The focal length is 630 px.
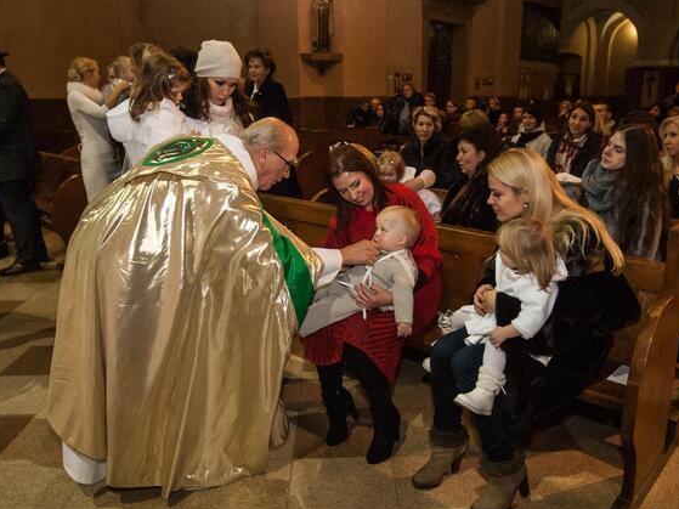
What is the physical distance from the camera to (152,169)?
2205mm

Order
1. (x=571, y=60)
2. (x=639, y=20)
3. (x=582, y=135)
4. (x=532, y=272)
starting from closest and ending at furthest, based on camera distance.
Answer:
1. (x=532, y=272)
2. (x=582, y=135)
3. (x=639, y=20)
4. (x=571, y=60)

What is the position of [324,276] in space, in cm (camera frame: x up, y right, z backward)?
(-8, -6, -243)

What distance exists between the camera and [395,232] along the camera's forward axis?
248 centimetres

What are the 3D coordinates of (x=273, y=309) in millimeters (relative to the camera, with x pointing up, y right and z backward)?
(-188, -224, -2180)

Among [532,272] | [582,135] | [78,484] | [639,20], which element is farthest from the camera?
[639,20]

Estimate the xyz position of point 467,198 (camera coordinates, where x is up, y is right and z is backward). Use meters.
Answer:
(0.28, 0.64, -3.15)

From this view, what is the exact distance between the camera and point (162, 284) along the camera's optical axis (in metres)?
2.11

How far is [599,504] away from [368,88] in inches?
389

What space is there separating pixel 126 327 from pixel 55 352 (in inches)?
14.5

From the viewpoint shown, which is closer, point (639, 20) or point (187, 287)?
point (187, 287)

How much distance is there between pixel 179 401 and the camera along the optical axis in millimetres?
2234

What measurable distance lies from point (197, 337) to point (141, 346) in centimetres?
19

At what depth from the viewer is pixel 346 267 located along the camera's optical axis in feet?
8.73

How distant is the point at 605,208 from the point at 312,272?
1506 mm

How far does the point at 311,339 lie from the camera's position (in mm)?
2684

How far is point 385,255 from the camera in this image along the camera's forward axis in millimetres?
2547

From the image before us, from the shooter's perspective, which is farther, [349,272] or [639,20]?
[639,20]

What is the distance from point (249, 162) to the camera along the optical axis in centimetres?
244

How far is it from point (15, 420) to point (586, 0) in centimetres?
1808

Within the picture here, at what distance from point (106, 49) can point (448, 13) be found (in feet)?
22.4

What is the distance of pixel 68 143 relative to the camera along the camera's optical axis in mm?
8830
